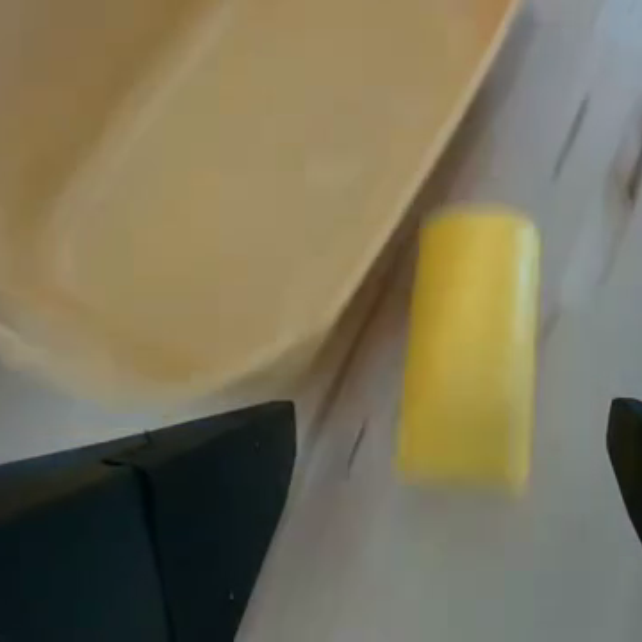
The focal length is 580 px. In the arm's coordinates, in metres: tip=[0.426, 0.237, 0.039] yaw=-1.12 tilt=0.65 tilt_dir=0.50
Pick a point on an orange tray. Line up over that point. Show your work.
Orange tray: pixel (161, 198)
Where the gripper would land: (448, 432)
Gap right in the picture ~ -0.076 m
Gap up in the picture ~ 0.067 m
Picture right, in the arm's axes = (cos(yaw), sin(yaw)) = (cos(-1.12), sin(-1.12)) = (0.436, -0.900)
Picture up, in the arm's axes = (-sin(yaw), cos(yaw)) = (0.900, 0.436)
Move = gap right * picture right + gap up * picture up = -0.076 * (0.436, -0.900) + 0.067 * (0.900, 0.436) = (0.027, 0.098) m
Target = tip + move = (0.426, 0.237) + (0.027, 0.098) = (0.453, 0.335) m
Distance to move = sqrt(0.027**2 + 0.098**2) = 0.102 m
Lined up to begin with (within 0.02 m)? 0.102 >= 0.02, so no
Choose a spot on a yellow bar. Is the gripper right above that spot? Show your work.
Yellow bar: pixel (471, 345)
Where the gripper would land: (448, 432)
Gap right in the picture ~ 0.005 m
Gap up in the picture ~ 0.018 m
Picture right, in the arm's axes = (cos(yaw), sin(yaw)) = (cos(-1.12), sin(-1.12)) = (0.436, -0.900)
Picture up, in the arm's axes = (-sin(yaw), cos(yaw)) = (0.900, 0.436)
Move = gap right * picture right + gap up * picture up = 0.005 * (0.436, -0.900) + 0.018 * (0.900, 0.436) = (0.018, 0.003) m
Target = tip + move = (0.426, 0.237) + (0.018, 0.003) = (0.444, 0.240) m
Distance to move = sqrt(0.018**2 + 0.003**2) = 0.018 m
Lined up (within 0.02 m)? 0.018 < 0.02, so yes
